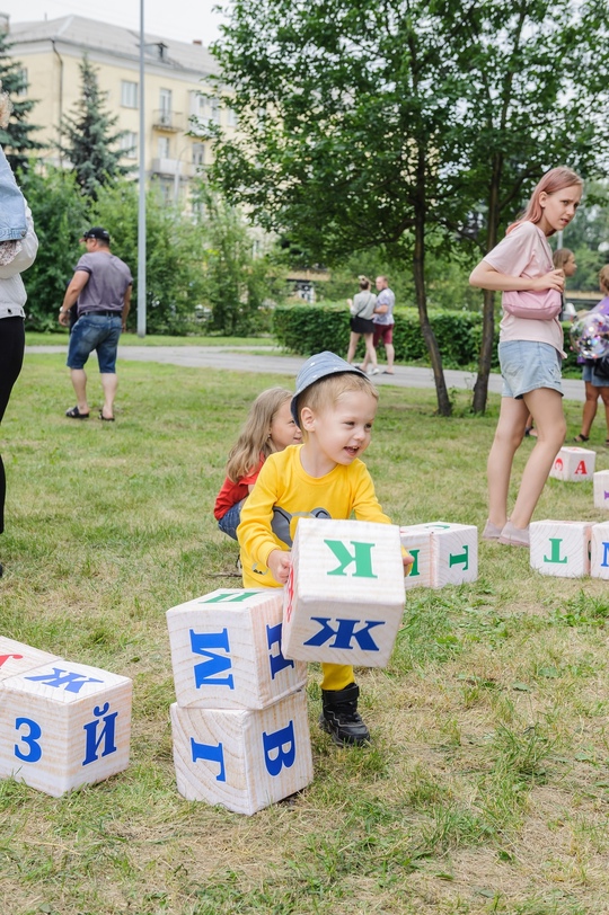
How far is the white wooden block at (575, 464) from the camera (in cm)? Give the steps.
Edge pixels: (551, 467), (595, 467)
Physical size: about 33.3 cm
Size in the image = 595 - 551 = 44 px
Focal length: about 1000 px
Depth = focal length * physical size / size in the image = 1000 * 33.3 / 44 = 756.8 cm
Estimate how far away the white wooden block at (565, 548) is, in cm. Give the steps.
Edge pixels: (529, 548), (590, 548)
Physical size: about 29.6 cm
Size in the image = 590 - 529 = 61 px
Depth = focal length * physical size / size in the image = 1000 * 29.6 / 61 = 485.2 cm
